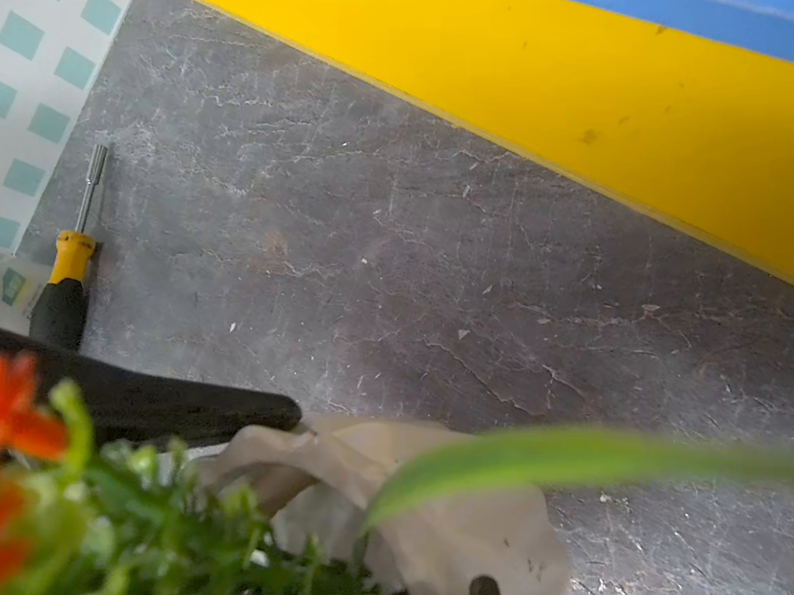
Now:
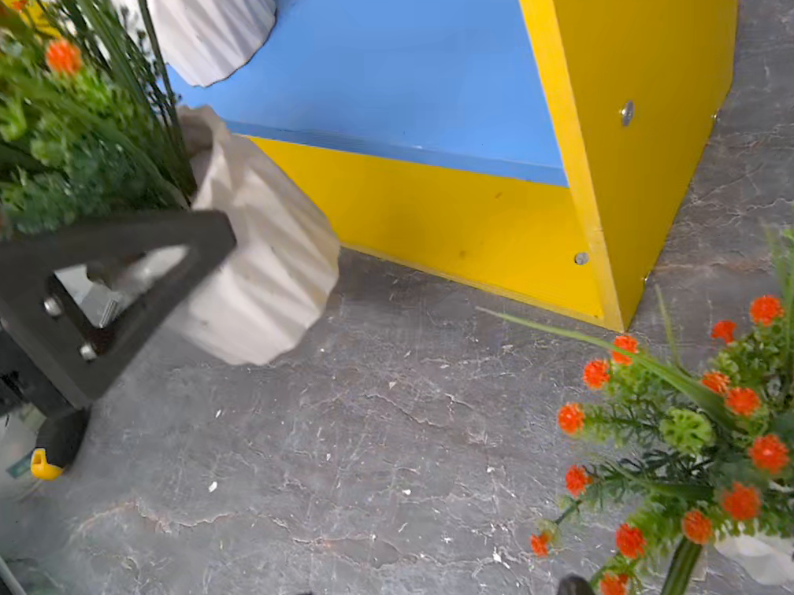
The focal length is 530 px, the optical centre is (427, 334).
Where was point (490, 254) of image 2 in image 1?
[637, 138]
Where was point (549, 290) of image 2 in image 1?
[741, 220]
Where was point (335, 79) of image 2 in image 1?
out of view
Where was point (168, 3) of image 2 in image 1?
out of view
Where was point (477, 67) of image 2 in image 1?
out of view
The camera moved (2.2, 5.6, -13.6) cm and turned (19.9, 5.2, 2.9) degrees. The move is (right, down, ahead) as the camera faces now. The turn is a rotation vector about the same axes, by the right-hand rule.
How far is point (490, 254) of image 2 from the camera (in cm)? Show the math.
Match in image 1: (637, 138)
Lens distortion: small, but non-square pixels can throw off triangulation
Depth by eye ≈ 39.5 cm
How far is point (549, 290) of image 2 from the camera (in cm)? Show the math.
Match in image 1: (741, 220)
Lens distortion: small
With the camera's turn undone = (741, 220) rotated by (-19.9, -5.2, -2.9) degrees = (673, 394)
Disparity in x = 673 - 549 = 124 px
Pixels from centre = 673 - 427 = 246 px
Depth = (focal length × move right - pixels from centre × move ahead) / disparity = (530 × 2.2 - 246 × (-13.6)) / 124 = (1166 - (-3345.6)) / 124 = 4511.6 / 124 = 36.4 cm
